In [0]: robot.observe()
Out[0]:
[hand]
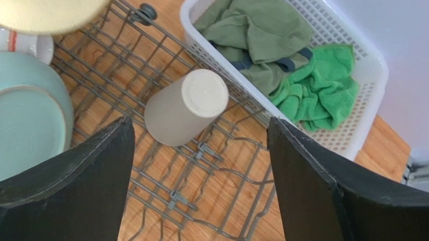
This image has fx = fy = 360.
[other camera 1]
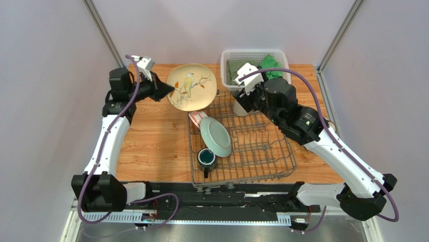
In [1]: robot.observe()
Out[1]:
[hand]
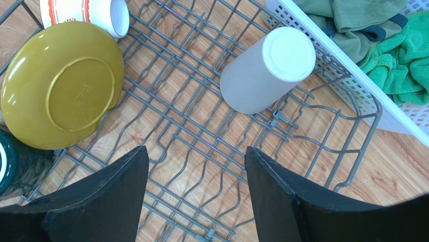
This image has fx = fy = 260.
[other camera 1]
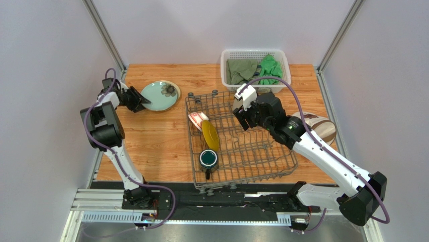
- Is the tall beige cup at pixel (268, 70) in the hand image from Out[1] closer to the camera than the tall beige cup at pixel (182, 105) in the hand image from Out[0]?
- Yes.
